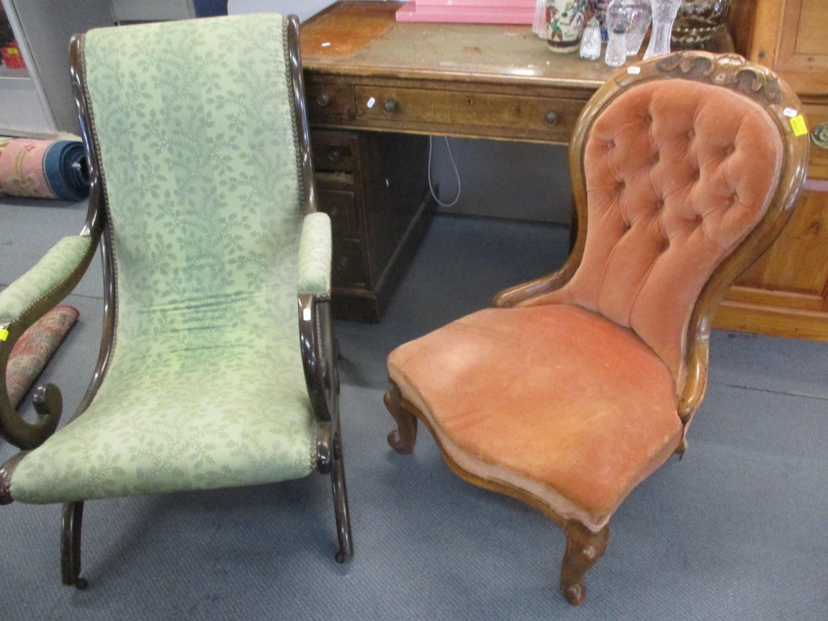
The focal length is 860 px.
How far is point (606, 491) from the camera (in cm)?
133.2
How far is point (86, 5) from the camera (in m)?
3.104
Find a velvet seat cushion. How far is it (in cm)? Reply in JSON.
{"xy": [545, 403], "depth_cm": 145.5}
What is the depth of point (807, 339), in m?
2.043
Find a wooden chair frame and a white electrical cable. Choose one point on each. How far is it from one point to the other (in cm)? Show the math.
Wooden chair frame: pixel (707, 300), depth ≈ 147.5 cm
White electrical cable: pixel (455, 174), depth ≈ 254.3 cm
Gap in the image plane ≈ 54.0 cm
Depth gap = 254.3 - 147.5 = 106.8 cm
Straight-line distance = sqrt(gap in the image plane^2 + depth gap^2) = sqrt(54.0^2 + 106.8^2) = 119.7 cm
